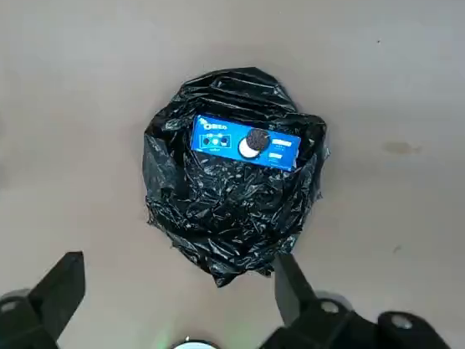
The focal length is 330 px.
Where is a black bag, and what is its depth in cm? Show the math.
Pixel: (232, 214)
Endpoints: (164, 108), (301, 230)
Apparent size = sqrt((301 - 164)**2 + (230 - 108)**2) = 183 px
True size ~ 33.0 cm
Depth = focal length * true size / apparent size = 330 * 33.0 / 183 = 59.5 cm
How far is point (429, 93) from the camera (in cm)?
56.2
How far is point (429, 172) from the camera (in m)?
0.594
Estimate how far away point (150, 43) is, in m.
0.576
